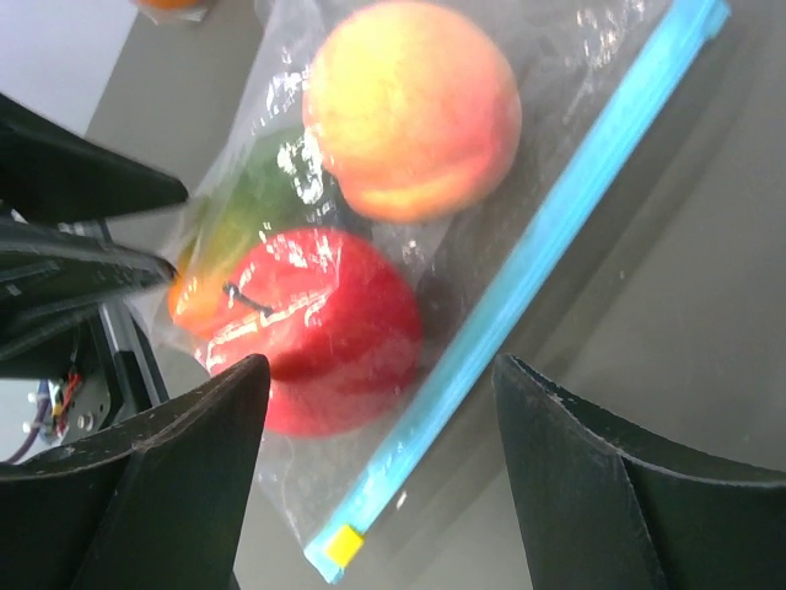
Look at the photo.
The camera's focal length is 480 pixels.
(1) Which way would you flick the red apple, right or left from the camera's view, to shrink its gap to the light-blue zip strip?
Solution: right
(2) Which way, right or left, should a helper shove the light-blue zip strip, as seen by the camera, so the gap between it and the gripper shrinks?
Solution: left
